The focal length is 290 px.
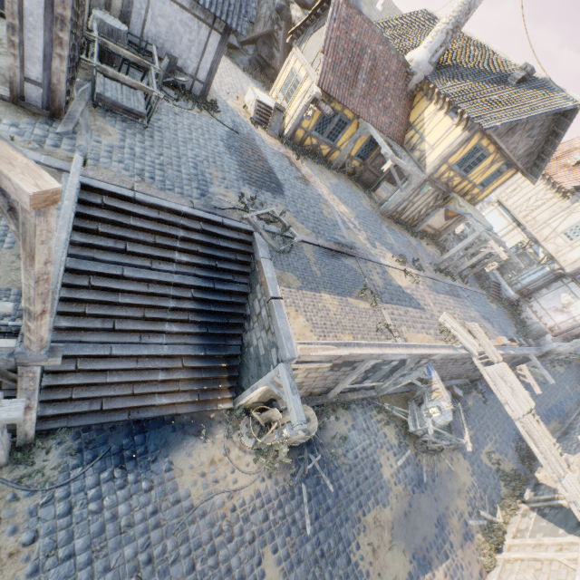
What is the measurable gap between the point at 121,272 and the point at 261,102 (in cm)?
1182

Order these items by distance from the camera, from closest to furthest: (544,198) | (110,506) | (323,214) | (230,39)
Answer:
(110,506), (323,214), (230,39), (544,198)

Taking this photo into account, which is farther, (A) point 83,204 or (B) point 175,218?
(B) point 175,218

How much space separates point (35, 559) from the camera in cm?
514

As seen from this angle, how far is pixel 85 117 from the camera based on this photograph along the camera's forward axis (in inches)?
297

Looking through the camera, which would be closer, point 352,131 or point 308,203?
point 308,203

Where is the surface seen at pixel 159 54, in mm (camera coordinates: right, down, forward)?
(-4791, -8604, 10609)

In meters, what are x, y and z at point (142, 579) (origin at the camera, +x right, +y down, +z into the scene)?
(-2.90, 5.71, 5.72)

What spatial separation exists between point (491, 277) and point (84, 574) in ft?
78.8

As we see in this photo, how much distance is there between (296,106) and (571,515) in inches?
830

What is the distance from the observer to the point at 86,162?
21.3ft

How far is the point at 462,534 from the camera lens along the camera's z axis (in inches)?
428

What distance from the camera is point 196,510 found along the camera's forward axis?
682 centimetres

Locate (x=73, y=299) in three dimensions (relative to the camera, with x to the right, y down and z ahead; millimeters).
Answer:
(-4731, 208, 6348)

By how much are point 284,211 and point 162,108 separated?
220 inches

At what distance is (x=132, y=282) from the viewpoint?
7.04m

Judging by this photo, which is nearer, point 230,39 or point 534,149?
point 534,149

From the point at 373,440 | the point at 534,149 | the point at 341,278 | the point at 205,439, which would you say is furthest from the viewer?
the point at 534,149

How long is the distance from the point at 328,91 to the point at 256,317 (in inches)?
442

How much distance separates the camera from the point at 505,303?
20672mm

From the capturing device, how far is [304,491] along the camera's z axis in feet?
27.8

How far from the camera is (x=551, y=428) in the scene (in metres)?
19.8

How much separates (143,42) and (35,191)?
38.3ft
